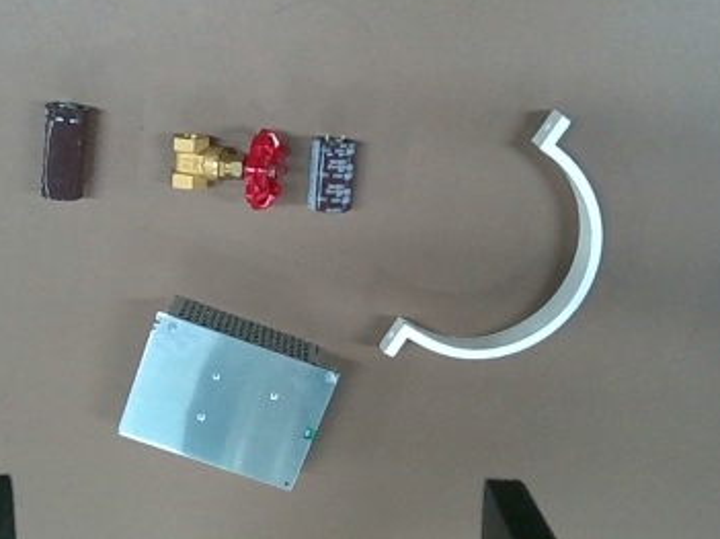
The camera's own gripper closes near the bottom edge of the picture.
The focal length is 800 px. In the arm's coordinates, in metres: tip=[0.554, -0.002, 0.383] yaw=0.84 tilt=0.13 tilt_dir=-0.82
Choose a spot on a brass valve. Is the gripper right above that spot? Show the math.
Brass valve: at (202, 162)
Going straight down, the gripper lands at: (289, 187)
Gap right in the picture ~ -0.055 m
Gap up in the picture ~ 0.021 m
Picture right, in the arm's axes = (cos(yaw), sin(yaw)) = (cos(0.84), sin(0.84)) = (0.667, 0.745)
Picture up, in the arm's axes = (-sin(yaw), cos(yaw)) = (-0.745, 0.667)
Move = gap right * picture right + gap up * picture up = -0.055 * (0.667, 0.745) + 0.021 * (-0.745, 0.667) = (-0.052, -0.027) m
Target = tip + move = (0.554, -0.002) + (-0.052, -0.027) = (0.502, -0.029) m
Length of the move = sqrt((-0.052)**2 + (-0.027)**2) = 0.059 m
Lined up (within 0.02 m)? 0.059 >= 0.02, so no
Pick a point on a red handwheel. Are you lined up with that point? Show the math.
Red handwheel: at (265, 162)
Going straight down, the gripper lands at: (289, 187)
Gap right in the picture ~ -0.013 m
Gap up in the picture ~ 0.023 m
Picture right, in the arm's axes = (cos(yaw), sin(yaw)) = (cos(0.84), sin(0.84)) = (0.667, 0.745)
Picture up, in the arm's axes = (-sin(yaw), cos(yaw)) = (-0.745, 0.667)
Move = gap right * picture right + gap up * picture up = -0.013 * (0.667, 0.745) + 0.023 * (-0.745, 0.667) = (-0.026, 0.006) m
Target = tip + move = (0.554, -0.002) + (-0.026, 0.006) = (0.528, 0.004) m
Length of the move = sqrt((-0.026)**2 + 0.006**2) = 0.027 m
Lined up (within 0.02 m)? 0.027 >= 0.02, so no
